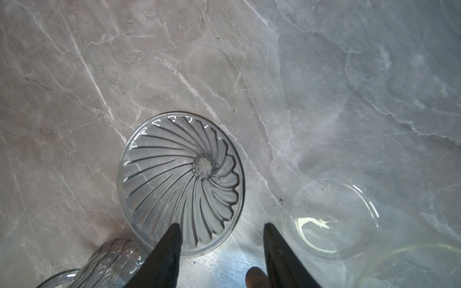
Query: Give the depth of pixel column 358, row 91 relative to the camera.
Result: Approx. 18.2 cm.
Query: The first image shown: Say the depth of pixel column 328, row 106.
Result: Approx. 18.8 cm.
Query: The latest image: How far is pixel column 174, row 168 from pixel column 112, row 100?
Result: Approx. 13.4 cm.
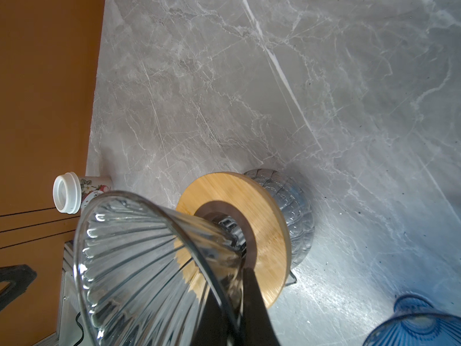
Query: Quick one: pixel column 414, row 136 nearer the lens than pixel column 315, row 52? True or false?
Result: True.
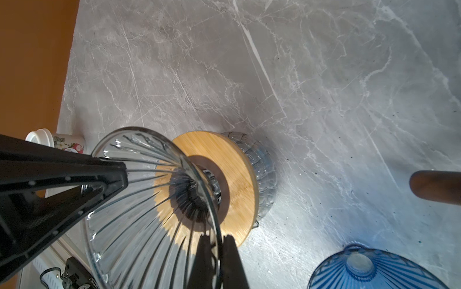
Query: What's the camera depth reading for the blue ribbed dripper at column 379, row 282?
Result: Approx. 20.0 cm.
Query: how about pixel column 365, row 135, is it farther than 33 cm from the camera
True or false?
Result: False.
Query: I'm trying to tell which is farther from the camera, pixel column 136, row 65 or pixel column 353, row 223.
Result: Pixel column 136, row 65.
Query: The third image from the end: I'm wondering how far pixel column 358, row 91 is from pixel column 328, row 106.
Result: Approx. 3.5 cm.
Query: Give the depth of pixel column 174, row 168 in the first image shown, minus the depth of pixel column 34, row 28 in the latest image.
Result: -16.9 cm.
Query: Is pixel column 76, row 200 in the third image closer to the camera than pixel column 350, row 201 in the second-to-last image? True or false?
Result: True.
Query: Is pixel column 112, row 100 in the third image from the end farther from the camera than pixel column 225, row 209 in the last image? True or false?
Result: True.
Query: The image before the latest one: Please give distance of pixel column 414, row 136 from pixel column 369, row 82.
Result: Approx. 6.1 cm.
